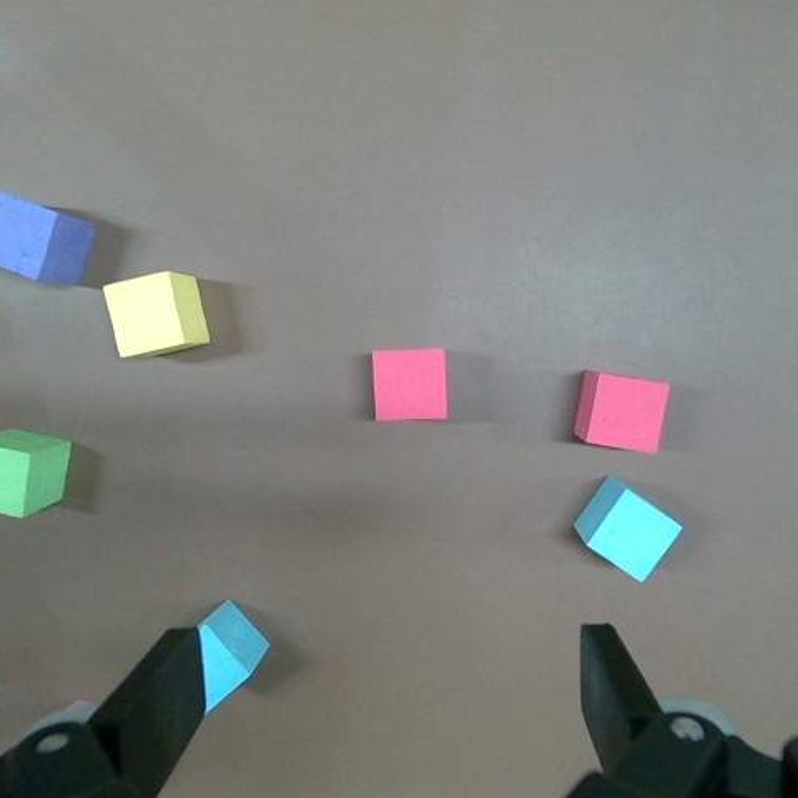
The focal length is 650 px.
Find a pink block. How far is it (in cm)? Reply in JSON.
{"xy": [622, 408], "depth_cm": 52.8}
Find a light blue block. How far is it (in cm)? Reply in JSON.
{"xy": [235, 647], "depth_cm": 57.0}
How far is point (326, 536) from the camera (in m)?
0.611
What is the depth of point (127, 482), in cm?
61.6
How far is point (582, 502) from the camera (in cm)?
59.6
